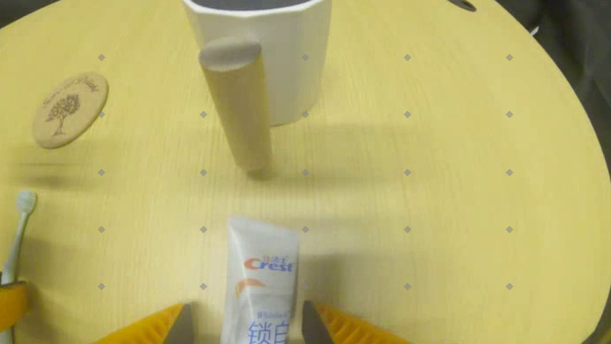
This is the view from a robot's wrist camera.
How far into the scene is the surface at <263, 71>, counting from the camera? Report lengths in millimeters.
93
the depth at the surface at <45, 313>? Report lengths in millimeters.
115
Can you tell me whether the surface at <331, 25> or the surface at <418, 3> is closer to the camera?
surface at <331, 25>
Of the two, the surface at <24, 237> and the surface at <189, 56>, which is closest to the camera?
surface at <24, 237>
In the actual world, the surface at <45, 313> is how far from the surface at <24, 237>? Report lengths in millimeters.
70
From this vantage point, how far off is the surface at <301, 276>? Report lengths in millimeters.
148
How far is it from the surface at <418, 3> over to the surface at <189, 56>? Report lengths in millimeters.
274
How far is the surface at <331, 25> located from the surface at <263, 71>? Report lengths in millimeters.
190
